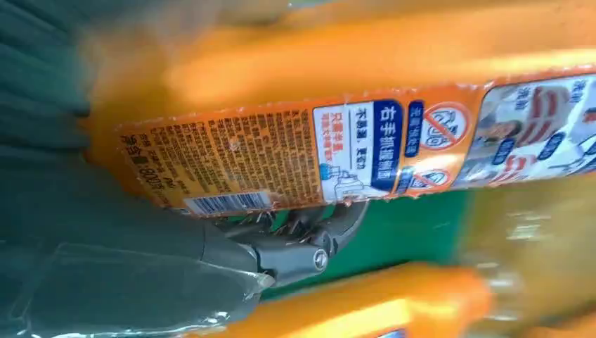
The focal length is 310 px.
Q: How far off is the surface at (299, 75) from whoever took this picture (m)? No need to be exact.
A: 0.09 meters
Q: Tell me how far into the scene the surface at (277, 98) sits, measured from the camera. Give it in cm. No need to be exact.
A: 9 centimeters
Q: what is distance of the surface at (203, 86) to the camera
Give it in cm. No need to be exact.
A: 9 centimeters
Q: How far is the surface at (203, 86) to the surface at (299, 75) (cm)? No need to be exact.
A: 3 centimeters
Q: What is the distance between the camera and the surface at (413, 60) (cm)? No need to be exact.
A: 9 centimeters
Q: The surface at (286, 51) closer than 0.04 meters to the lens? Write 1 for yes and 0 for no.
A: 0
